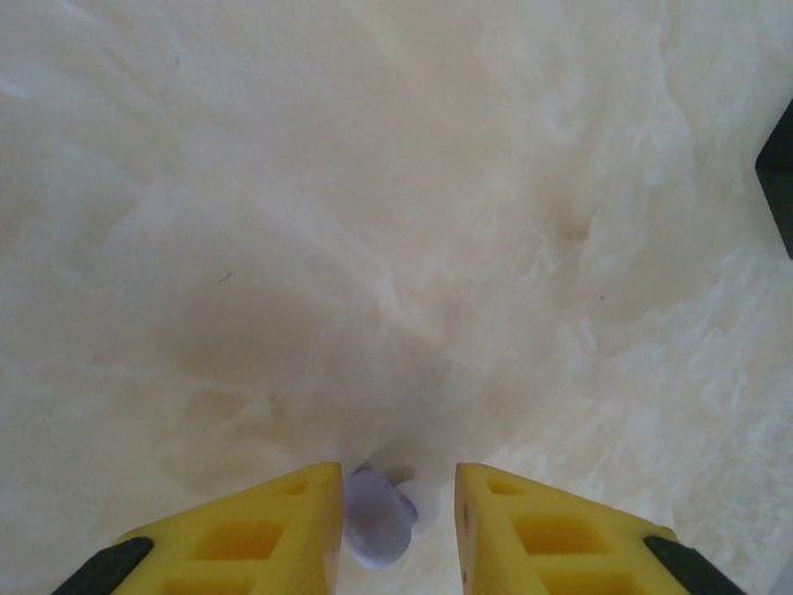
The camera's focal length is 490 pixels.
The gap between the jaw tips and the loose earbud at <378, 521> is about 16 millimetres.
